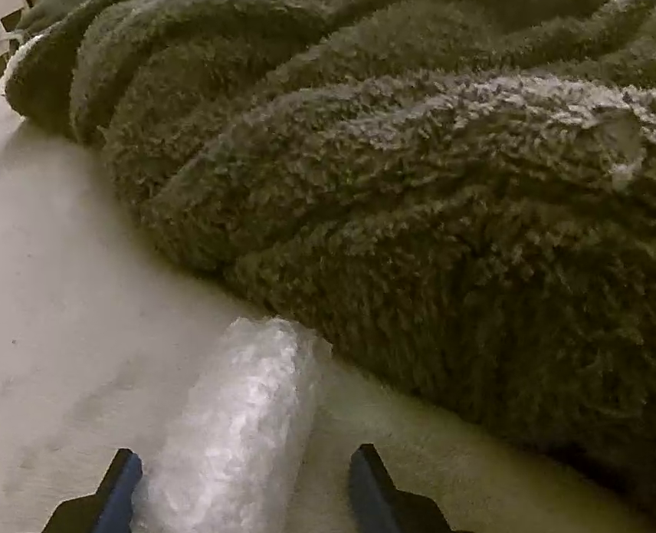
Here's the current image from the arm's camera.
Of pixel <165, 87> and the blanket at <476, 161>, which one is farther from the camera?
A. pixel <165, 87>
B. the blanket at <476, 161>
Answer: A
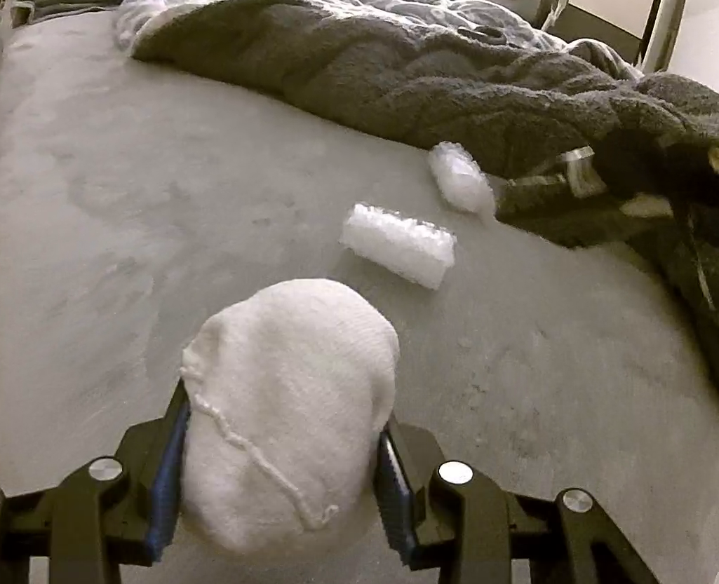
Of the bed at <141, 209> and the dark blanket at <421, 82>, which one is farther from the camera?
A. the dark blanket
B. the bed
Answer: A
